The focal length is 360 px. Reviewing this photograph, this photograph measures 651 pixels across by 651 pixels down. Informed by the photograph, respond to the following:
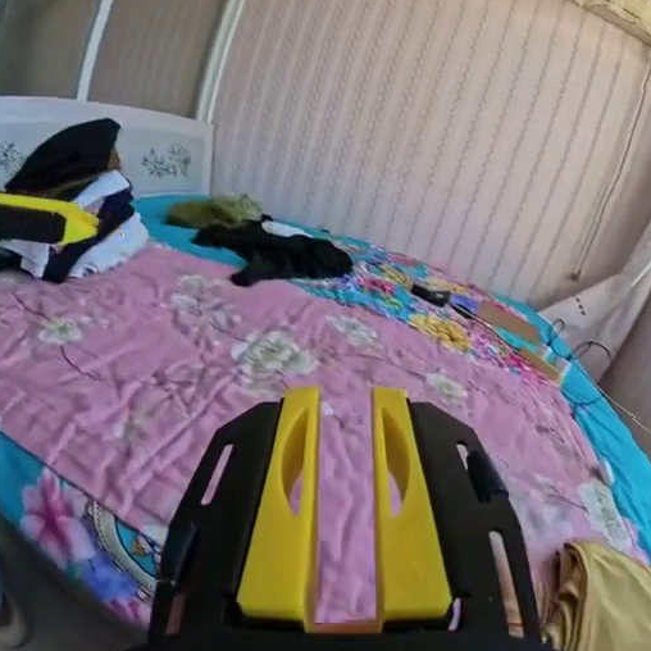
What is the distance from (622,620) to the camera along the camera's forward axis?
0.23m

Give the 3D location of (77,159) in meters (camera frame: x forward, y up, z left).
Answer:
(0.709, 0.417, 0.585)

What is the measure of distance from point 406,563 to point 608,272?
2398 mm

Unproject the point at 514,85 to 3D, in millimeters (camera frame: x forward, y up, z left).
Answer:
(1630, 1392, -1010)

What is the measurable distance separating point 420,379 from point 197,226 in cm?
118.5

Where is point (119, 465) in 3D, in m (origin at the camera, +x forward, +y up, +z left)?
(0.377, -0.161, 0.256)

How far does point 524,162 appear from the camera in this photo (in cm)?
176.4

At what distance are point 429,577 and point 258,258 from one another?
1156 mm

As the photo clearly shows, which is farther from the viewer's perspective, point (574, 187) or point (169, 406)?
point (574, 187)

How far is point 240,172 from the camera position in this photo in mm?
2264

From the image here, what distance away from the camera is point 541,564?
0.36 meters

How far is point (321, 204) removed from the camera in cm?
219.6

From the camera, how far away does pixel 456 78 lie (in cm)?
172.5

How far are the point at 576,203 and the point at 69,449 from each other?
2.39 m

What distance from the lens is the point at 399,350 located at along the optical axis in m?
0.87

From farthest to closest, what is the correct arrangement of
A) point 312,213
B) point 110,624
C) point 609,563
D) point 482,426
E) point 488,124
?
point 312,213 > point 488,124 > point 482,426 > point 609,563 > point 110,624

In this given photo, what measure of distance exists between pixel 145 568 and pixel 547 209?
2306 millimetres

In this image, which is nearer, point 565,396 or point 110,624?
point 110,624

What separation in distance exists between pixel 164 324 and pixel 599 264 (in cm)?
223.3

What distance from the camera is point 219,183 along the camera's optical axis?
2.32 meters

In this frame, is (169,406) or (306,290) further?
(306,290)

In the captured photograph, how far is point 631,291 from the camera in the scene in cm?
154.0

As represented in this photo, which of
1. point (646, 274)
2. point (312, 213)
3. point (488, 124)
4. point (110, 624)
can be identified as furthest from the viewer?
point (312, 213)
